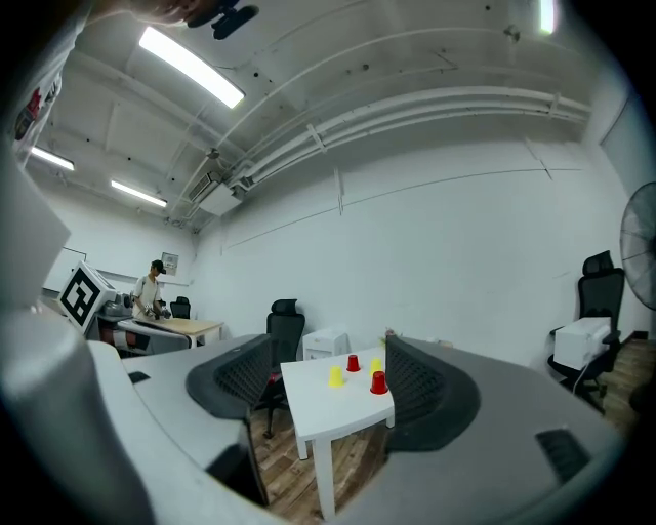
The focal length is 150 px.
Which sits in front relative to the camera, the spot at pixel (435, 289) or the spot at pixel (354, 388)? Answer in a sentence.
The spot at pixel (354, 388) is closer to the camera.
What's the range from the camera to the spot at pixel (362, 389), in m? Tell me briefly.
0.534 meters, roughly.
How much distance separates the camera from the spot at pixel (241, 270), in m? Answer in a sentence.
It's roughly 2.427 meters from the lens.
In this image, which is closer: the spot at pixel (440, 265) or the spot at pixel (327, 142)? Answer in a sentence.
Pretty sure it's the spot at pixel (440, 265).
